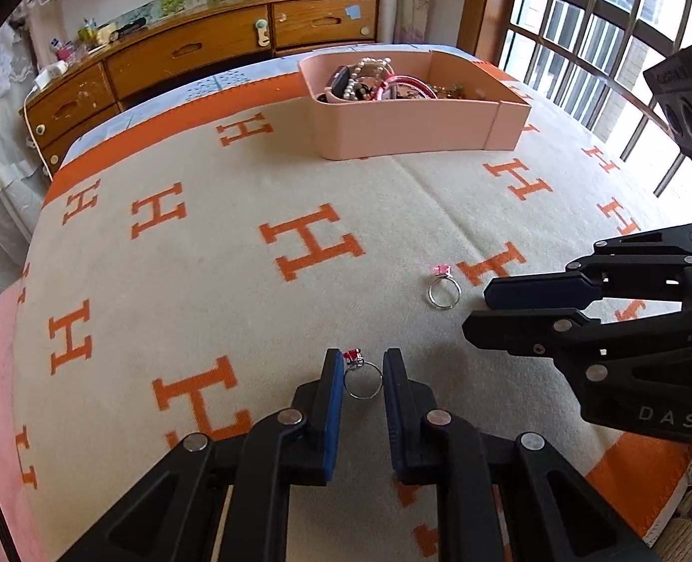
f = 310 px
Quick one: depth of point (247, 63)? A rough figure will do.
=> 28 inches
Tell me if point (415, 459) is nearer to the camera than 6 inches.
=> yes
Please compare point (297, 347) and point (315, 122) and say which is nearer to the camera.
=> point (297, 347)
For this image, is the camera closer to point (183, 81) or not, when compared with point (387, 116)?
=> no
